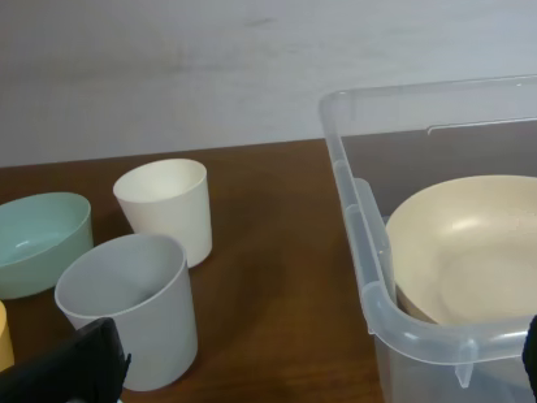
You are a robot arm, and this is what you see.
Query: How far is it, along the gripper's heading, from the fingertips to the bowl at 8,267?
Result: 19.8 cm
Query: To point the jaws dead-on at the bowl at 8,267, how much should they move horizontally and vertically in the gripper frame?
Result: left 25.3 cm, then down 12.8 cm
